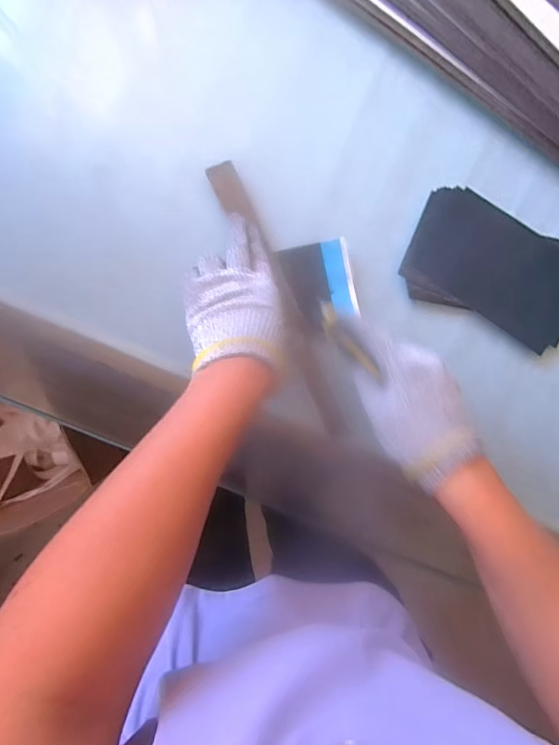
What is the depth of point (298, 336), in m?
0.45
